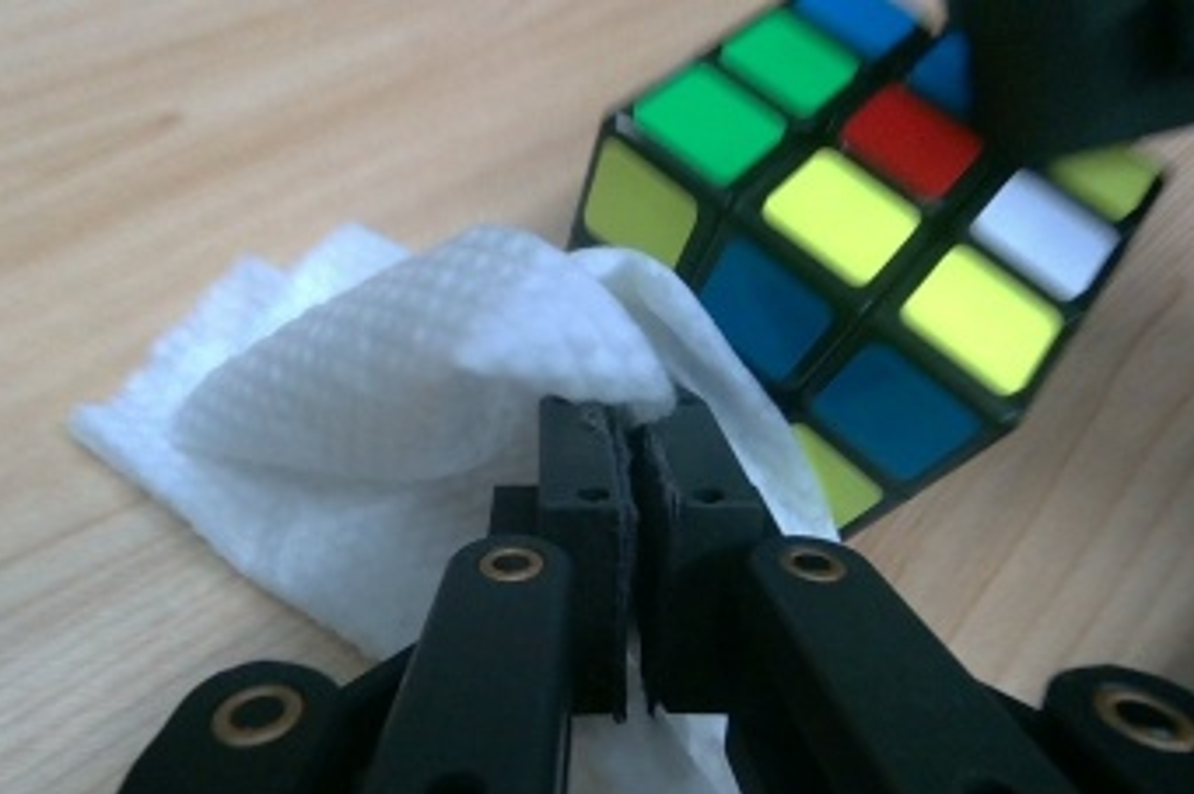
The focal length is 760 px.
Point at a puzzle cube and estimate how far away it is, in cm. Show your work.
Position in the image: (894, 260)
Endpoints: (716, 46), (1035, 385)
Size in pixels = sqrt((1035 - 716)^2 + (385 - 46)^2) = 465 px
Actual size: about 5.5 cm
Depth = focal length * actual size / size in pixels = 760 * 5.5 / 465 = 9.0 cm
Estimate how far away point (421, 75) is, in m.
0.168
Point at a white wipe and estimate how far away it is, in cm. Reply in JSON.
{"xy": [320, 421], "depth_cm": 9.8}
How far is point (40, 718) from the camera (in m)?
0.099
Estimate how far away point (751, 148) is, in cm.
8.9
